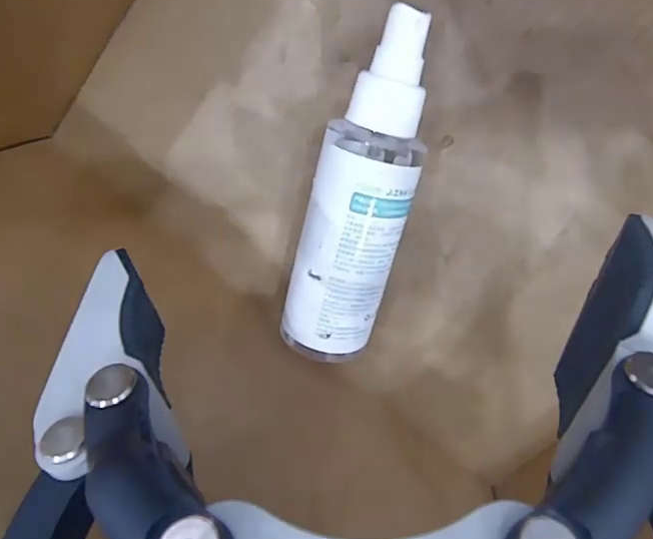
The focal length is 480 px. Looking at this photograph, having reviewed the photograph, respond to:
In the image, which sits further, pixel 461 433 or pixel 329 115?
pixel 461 433

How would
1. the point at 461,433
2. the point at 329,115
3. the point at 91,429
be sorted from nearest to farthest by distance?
the point at 91,429
the point at 329,115
the point at 461,433

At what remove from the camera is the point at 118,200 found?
0.763 feet

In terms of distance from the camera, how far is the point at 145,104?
0.217m

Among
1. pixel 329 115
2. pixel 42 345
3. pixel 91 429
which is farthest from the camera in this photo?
pixel 329 115

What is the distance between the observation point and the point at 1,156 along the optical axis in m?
0.206

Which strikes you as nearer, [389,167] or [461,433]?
[389,167]

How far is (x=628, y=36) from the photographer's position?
0.168 m

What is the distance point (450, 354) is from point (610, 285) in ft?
0.517

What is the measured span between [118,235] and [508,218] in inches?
6.62

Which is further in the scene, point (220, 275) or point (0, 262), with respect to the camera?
point (220, 275)

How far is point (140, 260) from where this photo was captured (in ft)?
0.716

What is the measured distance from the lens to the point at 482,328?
23.3cm

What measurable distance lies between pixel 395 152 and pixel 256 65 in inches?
2.88

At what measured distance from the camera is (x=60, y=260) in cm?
19.3

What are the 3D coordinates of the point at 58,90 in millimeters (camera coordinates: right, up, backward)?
(-112, 72, -207)

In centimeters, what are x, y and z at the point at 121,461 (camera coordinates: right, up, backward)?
(-2.9, -2.7, -7.7)

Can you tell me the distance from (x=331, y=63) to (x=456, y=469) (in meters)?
0.210

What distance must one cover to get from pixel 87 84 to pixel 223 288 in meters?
0.109

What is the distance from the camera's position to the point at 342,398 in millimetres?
242

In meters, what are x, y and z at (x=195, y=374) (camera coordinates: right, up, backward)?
(-0.048, -0.040, -0.198)

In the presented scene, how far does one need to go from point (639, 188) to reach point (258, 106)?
0.557 ft

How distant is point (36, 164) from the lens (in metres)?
0.217
